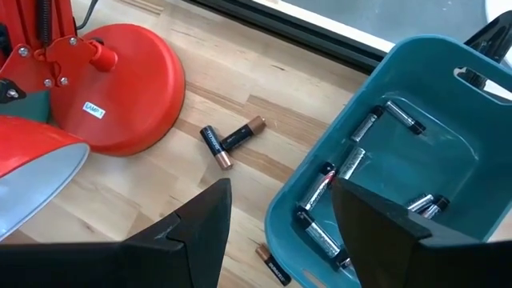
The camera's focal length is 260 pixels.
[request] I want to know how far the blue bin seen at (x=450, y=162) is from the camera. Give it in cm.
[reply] 25.2 cm or so.
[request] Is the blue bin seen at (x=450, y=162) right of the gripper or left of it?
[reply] Pretty sure it's right.
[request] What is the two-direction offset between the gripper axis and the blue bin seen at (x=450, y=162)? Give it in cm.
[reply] Go 17.6 cm to the right and 4.9 cm down.
